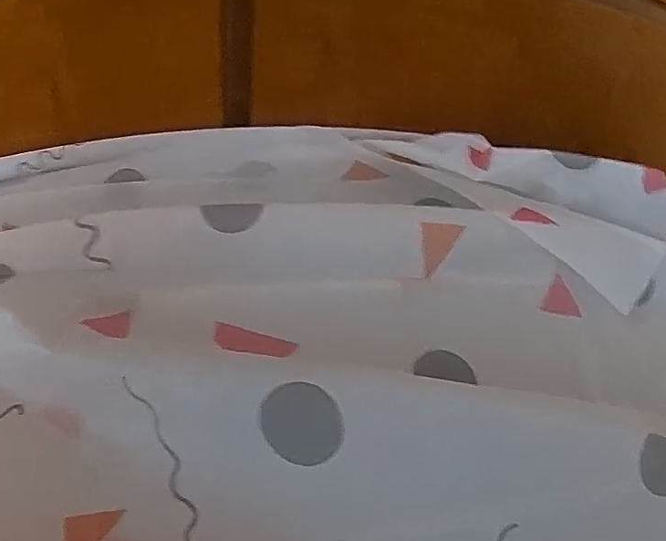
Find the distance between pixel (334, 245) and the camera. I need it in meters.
0.281 meters
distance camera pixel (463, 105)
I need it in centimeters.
39.0 centimeters
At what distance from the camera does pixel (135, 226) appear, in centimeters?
27.0 centimeters
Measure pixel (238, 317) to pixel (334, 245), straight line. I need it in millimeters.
59 millimeters
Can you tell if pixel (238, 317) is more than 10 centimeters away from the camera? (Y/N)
Y
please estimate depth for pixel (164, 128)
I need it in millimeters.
373 millimeters
